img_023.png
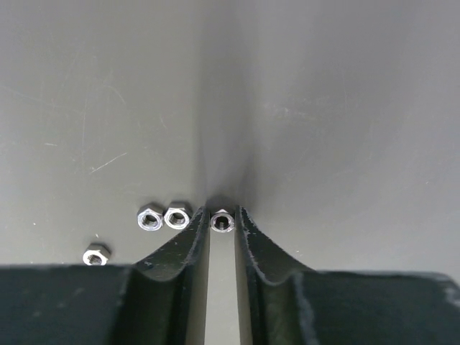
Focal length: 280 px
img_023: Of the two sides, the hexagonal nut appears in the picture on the left.
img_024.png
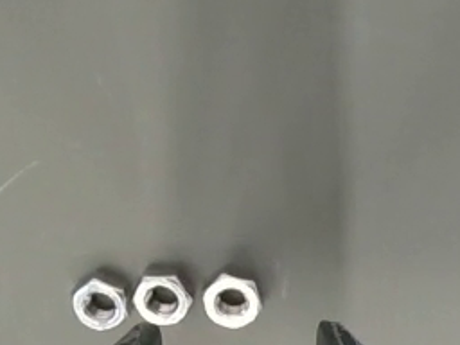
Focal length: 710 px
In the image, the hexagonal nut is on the left.
